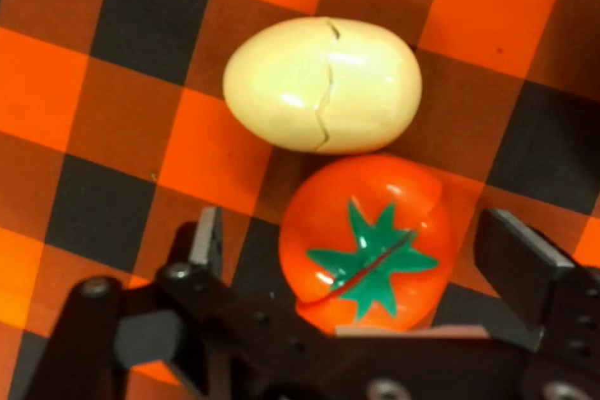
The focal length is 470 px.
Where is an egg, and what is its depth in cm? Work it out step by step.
Location: (323, 85)
Edge pixels: (222, 85), (422, 85)
Apparent span = 422 - 222 = 200 px
Actual span ≈ 6.3 cm
Distance = focal length × actual span / apparent span = 470 × 6.3 / 200 = 14.8 cm
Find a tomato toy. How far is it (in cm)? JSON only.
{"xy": [368, 243], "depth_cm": 14.4}
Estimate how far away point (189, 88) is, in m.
0.18
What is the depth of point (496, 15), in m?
0.17
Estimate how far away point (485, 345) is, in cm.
9.5
